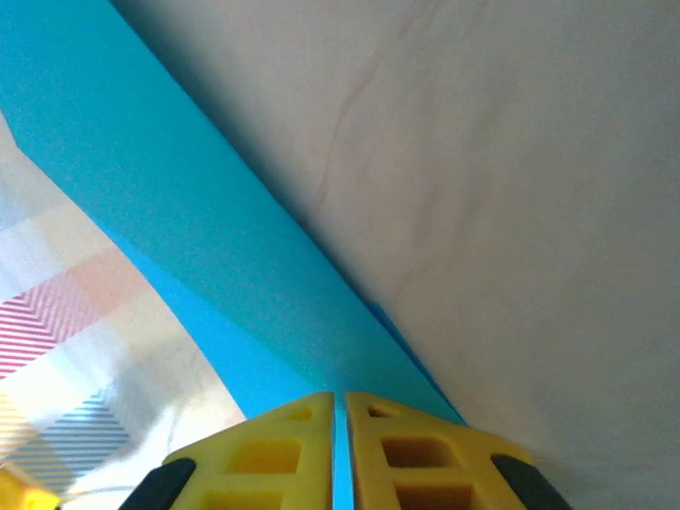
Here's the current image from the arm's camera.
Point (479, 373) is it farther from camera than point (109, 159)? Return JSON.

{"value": false}

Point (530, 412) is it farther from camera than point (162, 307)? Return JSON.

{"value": false}

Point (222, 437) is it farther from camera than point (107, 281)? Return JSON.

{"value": false}

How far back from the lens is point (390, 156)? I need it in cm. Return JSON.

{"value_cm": 5.3}

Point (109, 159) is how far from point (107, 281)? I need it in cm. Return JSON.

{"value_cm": 9.6}

